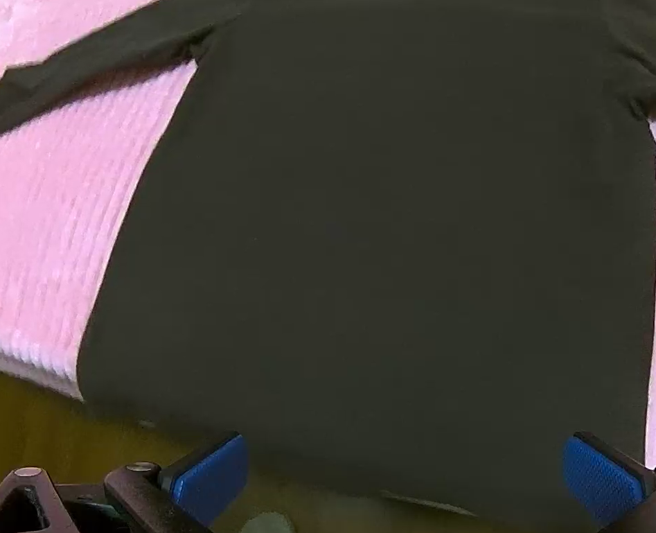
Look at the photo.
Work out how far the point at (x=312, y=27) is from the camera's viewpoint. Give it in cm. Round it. 53 centimeters
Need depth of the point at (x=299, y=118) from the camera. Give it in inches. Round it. 19 inches
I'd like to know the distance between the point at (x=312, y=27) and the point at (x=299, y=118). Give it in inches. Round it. 5 inches
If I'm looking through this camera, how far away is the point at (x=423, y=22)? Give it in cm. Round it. 50 centimeters
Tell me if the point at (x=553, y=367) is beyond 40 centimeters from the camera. No
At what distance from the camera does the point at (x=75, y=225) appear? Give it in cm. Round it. 51 centimeters
